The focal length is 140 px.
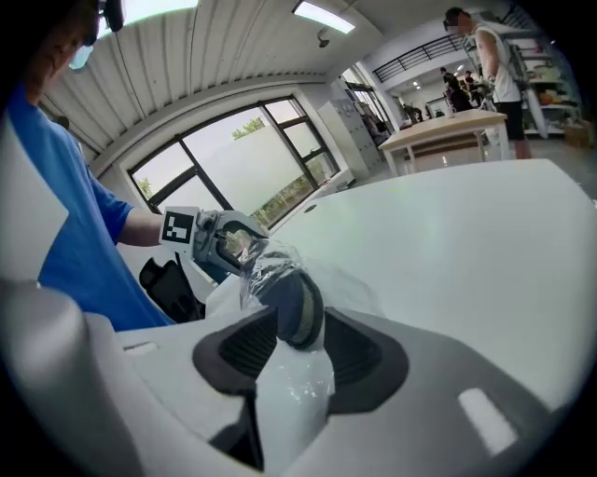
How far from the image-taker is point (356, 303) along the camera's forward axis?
14.9 cm

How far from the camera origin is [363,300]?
0.482 feet

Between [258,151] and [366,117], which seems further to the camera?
[366,117]

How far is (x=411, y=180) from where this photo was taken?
0.283 m

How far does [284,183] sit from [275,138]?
0.959 metres

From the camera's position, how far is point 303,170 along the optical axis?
2.725 metres

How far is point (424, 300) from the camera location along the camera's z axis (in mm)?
106

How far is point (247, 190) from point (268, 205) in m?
0.444

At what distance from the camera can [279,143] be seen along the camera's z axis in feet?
7.998

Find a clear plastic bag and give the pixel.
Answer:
(290, 392)

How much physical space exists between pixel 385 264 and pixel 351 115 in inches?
143.67

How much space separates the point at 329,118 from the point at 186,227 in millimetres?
3391

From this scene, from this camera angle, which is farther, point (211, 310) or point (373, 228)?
point (211, 310)

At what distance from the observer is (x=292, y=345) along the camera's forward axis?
0.147 meters

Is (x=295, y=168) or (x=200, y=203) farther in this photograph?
(x=295, y=168)

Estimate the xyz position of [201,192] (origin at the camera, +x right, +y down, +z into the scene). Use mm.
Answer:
(-1492, -707, 1840)

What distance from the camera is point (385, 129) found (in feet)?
10.324

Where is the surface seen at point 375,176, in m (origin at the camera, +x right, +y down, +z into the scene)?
(1.589, -1.300, 2.593)
